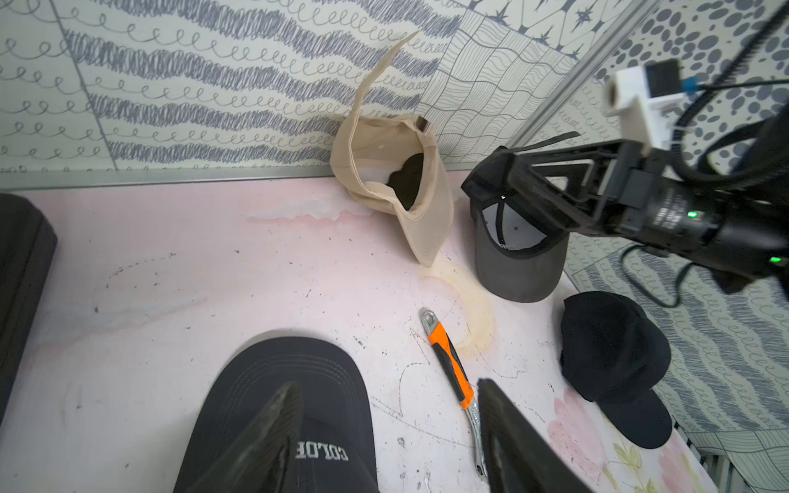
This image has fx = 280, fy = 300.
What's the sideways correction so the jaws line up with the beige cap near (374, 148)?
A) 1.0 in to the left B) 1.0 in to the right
A) 1.0 in to the left
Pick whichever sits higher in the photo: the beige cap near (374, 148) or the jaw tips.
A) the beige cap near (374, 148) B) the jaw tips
A) the beige cap near (374, 148)
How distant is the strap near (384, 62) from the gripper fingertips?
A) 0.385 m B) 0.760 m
A) 0.385 m
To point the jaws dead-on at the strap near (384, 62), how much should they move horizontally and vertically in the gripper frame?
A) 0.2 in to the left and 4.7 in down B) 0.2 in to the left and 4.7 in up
B) 0.2 in to the left and 4.7 in up
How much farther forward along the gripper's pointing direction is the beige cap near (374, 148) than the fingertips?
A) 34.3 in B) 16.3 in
B) 16.3 in
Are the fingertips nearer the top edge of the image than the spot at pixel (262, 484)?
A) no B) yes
B) yes
